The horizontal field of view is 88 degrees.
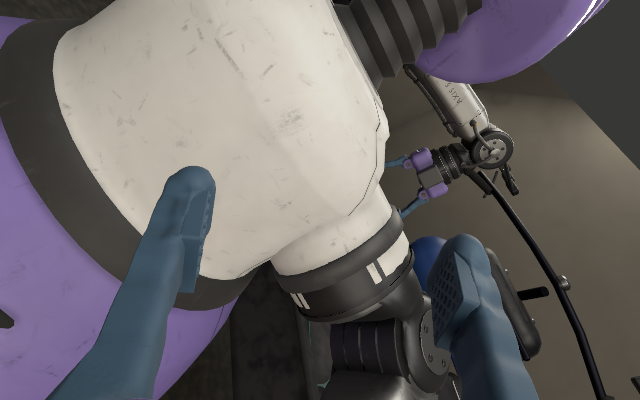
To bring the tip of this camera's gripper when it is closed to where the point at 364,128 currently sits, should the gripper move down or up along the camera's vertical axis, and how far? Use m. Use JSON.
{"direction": "up", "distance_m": 0.061}

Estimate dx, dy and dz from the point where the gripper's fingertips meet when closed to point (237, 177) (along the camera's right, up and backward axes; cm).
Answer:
(-5.6, 2.7, -7.8)

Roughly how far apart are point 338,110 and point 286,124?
0.034 meters

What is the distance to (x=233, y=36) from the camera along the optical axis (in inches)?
7.50

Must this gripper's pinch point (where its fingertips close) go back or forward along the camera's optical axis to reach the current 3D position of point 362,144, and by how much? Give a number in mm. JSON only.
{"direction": "forward", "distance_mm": 90}

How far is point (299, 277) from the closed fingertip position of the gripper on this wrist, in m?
0.147

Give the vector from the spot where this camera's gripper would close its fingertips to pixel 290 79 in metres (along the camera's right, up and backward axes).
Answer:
(-0.020, 0.083, -0.060)

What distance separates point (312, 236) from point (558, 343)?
285.6 cm

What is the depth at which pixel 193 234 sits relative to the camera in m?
0.094

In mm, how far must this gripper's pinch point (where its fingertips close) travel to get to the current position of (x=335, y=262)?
131

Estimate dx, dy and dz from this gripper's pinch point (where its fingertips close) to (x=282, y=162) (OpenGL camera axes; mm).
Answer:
(-27, 36, -74)

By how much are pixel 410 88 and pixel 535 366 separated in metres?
2.597

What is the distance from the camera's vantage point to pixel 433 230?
3115 millimetres

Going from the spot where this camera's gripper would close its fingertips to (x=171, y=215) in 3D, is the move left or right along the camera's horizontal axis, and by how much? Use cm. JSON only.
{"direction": "left", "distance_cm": 4.8}

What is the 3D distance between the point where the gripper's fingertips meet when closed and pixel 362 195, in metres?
0.121

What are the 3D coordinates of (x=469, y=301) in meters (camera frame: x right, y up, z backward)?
(0.045, -0.031, -0.101)

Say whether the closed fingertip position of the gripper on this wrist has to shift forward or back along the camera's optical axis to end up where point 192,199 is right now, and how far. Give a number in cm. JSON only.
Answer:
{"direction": "back", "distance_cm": 2.6}

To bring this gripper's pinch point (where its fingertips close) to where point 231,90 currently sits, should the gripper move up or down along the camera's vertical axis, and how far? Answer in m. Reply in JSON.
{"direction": "up", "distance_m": 0.077}

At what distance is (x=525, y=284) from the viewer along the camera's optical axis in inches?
101.95

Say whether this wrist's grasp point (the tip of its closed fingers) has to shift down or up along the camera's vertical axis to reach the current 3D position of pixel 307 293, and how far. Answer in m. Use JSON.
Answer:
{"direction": "down", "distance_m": 0.066}
